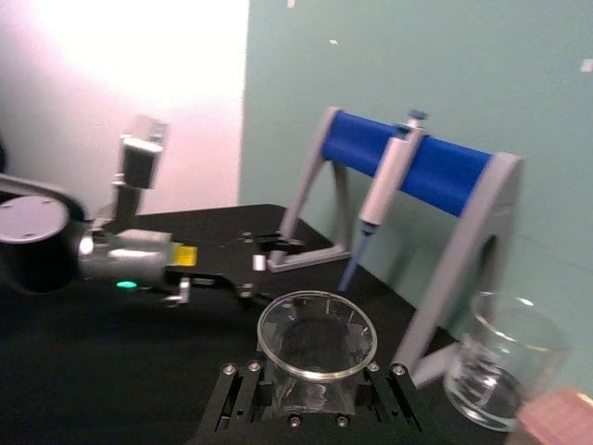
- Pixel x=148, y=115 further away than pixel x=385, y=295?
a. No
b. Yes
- b
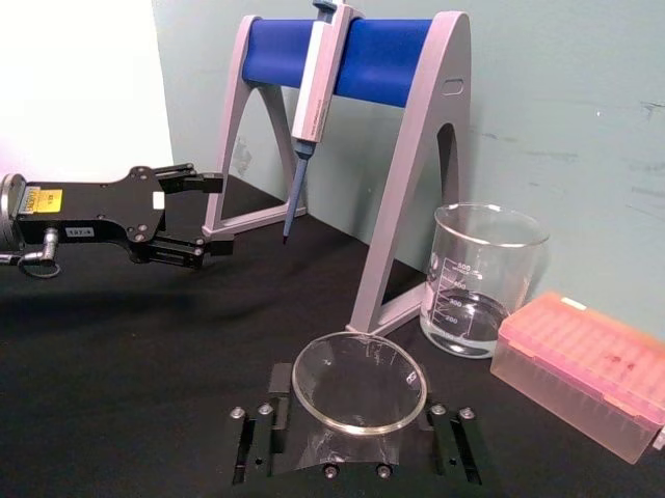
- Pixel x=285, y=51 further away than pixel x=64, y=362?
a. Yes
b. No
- a
